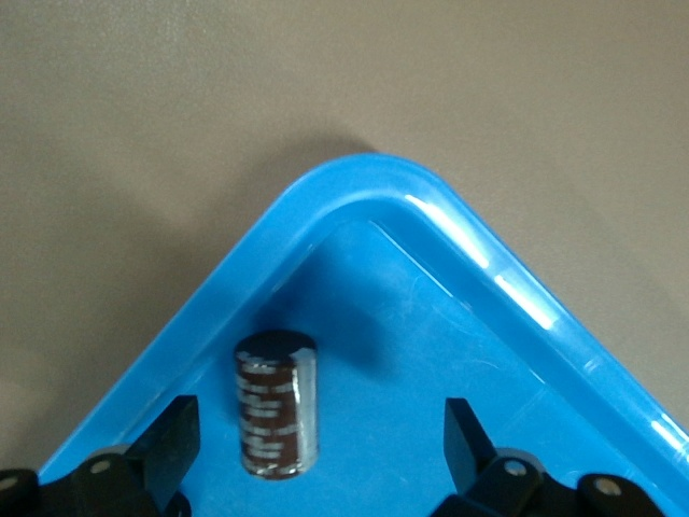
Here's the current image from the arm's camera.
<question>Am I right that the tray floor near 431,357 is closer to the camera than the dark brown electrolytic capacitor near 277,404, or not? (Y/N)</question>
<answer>N</answer>
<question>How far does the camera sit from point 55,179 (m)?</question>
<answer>around 0.141 m</answer>
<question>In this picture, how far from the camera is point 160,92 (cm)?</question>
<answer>around 13.9 cm</answer>
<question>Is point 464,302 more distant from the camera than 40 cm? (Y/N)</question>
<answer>N</answer>
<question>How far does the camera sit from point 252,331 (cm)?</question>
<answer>around 16.2 cm</answer>
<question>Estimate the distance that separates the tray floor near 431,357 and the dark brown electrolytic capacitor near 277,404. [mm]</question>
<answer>around 71 mm</answer>
